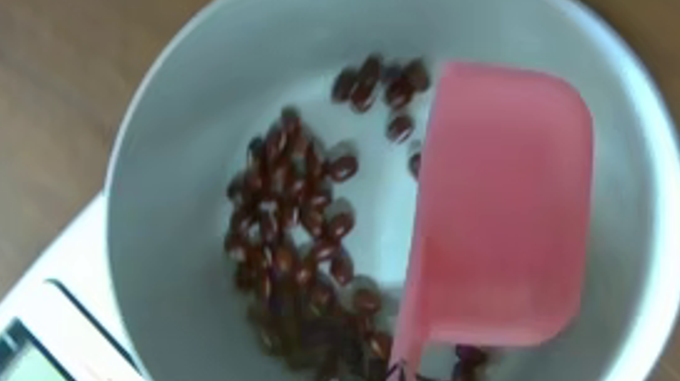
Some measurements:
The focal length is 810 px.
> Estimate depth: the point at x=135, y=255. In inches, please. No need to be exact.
7 inches.
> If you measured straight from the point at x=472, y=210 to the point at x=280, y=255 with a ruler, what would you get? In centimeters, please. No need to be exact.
11 centimeters.
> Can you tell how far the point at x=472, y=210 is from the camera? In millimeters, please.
111 millimeters.
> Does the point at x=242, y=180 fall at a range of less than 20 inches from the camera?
Yes.
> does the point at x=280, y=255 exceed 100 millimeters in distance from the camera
Yes.
